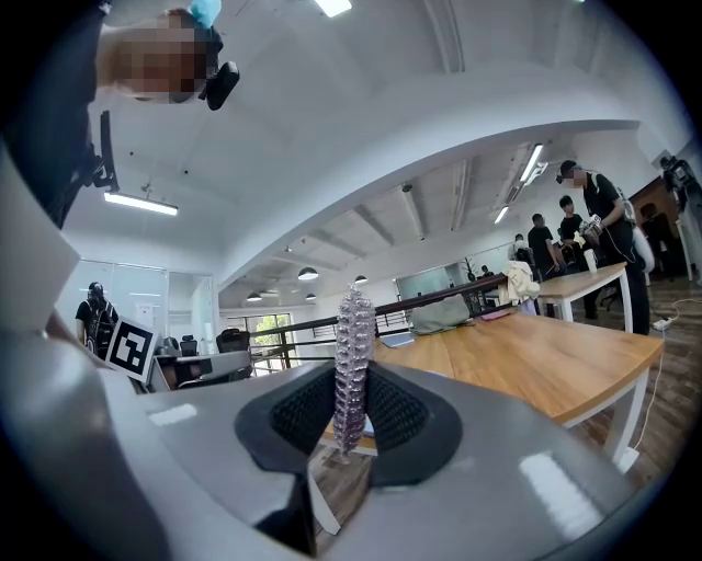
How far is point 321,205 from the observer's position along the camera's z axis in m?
1.773

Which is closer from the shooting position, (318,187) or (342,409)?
(342,409)

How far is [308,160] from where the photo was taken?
6.577 ft

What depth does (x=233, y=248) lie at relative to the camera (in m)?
2.852

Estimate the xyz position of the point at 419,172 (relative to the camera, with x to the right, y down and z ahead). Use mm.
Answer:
(664, -1046, 1386)

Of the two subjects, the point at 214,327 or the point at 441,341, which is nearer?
the point at 441,341

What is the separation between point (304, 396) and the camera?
0.227ft

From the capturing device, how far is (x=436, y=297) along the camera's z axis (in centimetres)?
114.9

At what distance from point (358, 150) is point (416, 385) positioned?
85.98 inches

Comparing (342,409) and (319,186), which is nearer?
(342,409)

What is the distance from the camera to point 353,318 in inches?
3.98

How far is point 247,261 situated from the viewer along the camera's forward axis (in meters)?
2.489

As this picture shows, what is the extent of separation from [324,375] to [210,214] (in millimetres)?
4289

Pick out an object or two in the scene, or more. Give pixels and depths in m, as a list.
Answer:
- scrubber (352, 361): 0.095 m

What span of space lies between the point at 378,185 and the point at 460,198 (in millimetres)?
3308

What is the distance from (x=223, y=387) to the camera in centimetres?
5.5

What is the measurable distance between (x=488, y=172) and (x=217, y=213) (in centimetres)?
594.8

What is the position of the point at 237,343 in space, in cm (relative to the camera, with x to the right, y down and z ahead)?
(-151.0, 84.8, 187.4)
